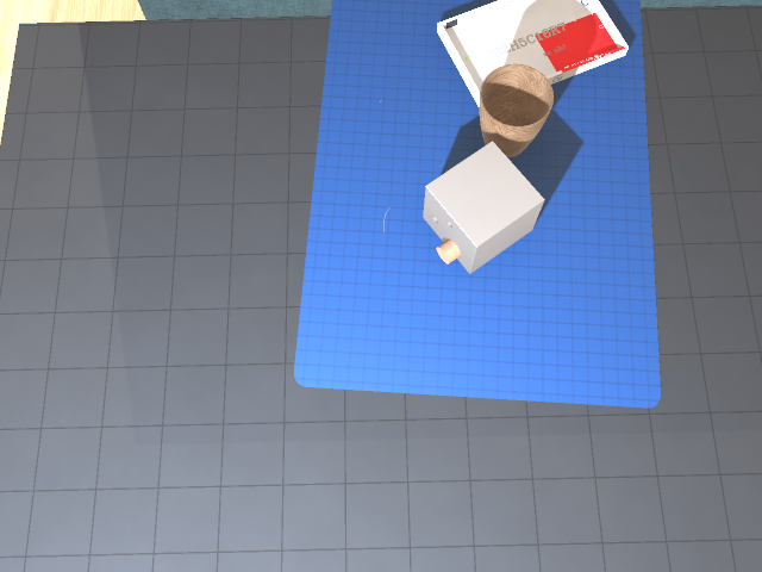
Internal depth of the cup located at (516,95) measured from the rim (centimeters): 8
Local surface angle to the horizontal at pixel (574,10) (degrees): 0
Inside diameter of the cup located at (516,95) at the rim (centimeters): 7
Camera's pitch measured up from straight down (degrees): 20
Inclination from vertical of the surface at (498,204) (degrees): 90
